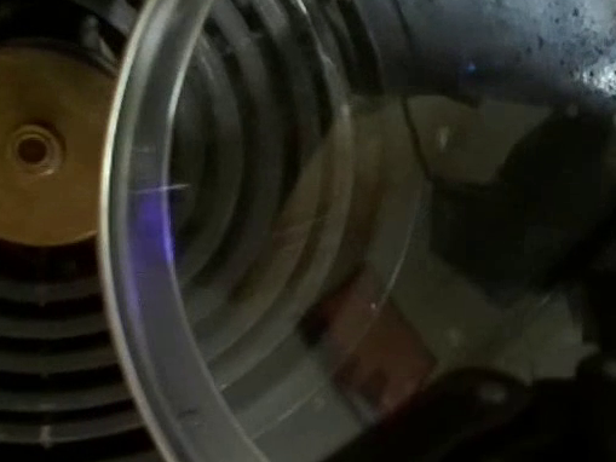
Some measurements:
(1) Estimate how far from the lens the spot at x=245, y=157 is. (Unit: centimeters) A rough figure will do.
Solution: 29 cm.
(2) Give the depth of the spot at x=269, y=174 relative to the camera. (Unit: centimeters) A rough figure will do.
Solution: 29 cm.
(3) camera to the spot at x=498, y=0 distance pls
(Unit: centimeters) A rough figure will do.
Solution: 29 cm.
